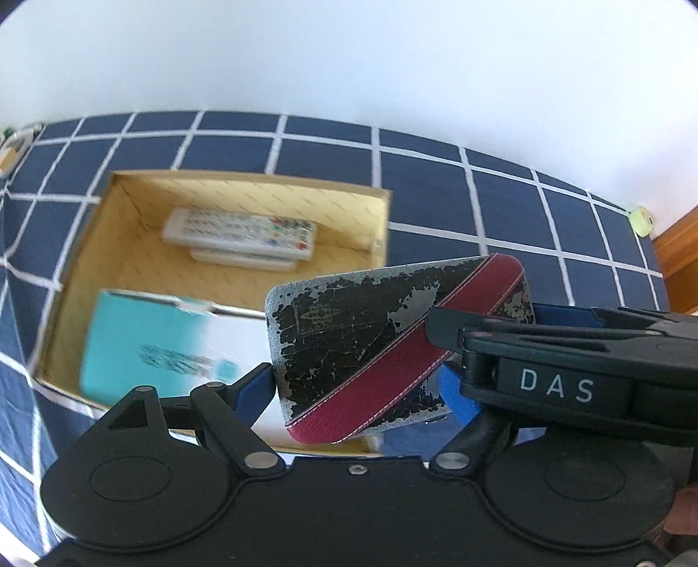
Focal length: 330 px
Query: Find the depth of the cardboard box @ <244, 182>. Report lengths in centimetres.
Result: The depth of the cardboard box @ <244, 182> is 30.3 centimetres.
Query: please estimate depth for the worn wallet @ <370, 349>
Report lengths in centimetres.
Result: The distance from the camera to the worn wallet @ <370, 349> is 14.0 centimetres.
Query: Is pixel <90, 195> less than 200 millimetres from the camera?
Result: no
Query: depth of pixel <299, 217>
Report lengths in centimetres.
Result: Relative to the camera, pixel <299, 217> sits at a depth of 35.6 centimetres.
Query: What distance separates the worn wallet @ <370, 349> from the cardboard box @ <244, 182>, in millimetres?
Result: A straight line from the worn wallet @ <370, 349> to the cardboard box @ <244, 182> would be 242 millimetres long.
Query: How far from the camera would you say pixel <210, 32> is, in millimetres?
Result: In camera coordinates, pixel <210, 32> has a depth of 334 millimetres.
